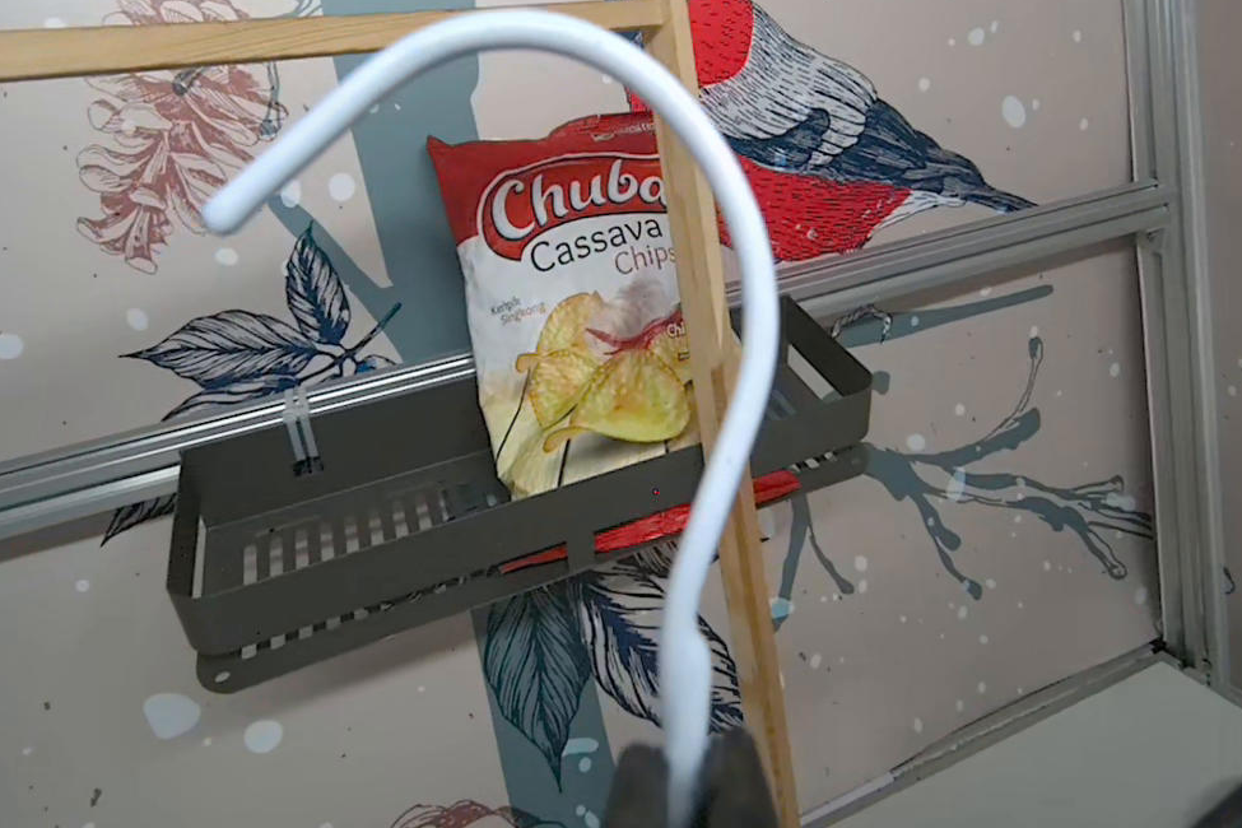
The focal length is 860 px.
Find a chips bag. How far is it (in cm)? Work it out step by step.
Pixel: (556, 204)
Endpoints: (541, 137), (609, 469)
Span in the image = √((609 − 541)² + (469 − 137)²) = 339 px
True span ≈ 21.3 cm
Distance = focal length × true span ÷ span in the image = 860 × 21.3 ÷ 339 = 54.0 cm
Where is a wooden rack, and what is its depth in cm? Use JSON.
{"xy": [3, 61], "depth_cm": 23.4}
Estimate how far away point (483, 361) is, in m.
0.54
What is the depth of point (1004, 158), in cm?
74.2
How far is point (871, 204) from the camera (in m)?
0.71
